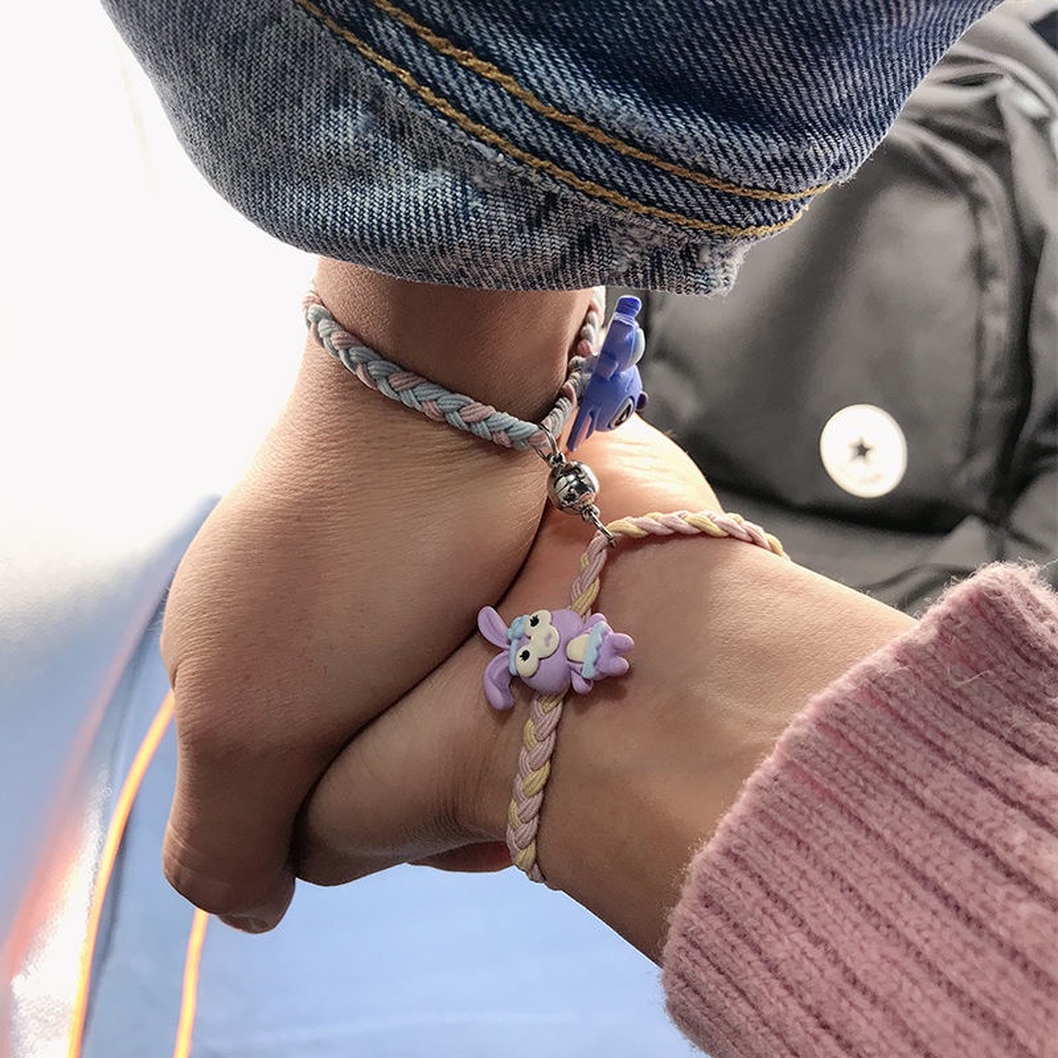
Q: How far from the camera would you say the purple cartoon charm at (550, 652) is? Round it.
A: 0.27m
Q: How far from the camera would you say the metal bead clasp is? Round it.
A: 0.29m
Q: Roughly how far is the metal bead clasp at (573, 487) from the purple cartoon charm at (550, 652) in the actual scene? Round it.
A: 0.03m
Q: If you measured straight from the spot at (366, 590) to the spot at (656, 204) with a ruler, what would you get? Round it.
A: 0.09m
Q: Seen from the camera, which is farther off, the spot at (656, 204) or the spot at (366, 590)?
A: the spot at (366, 590)
